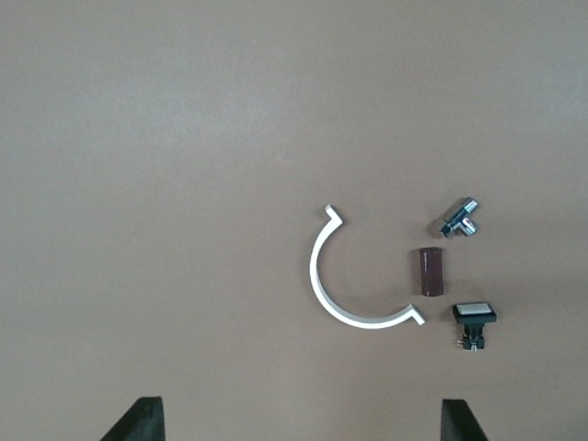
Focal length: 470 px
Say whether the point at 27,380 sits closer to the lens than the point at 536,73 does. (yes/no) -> no
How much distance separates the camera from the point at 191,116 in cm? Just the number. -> 62.9
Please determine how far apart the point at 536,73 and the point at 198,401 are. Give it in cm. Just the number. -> 63.6
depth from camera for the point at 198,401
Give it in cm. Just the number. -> 68.2
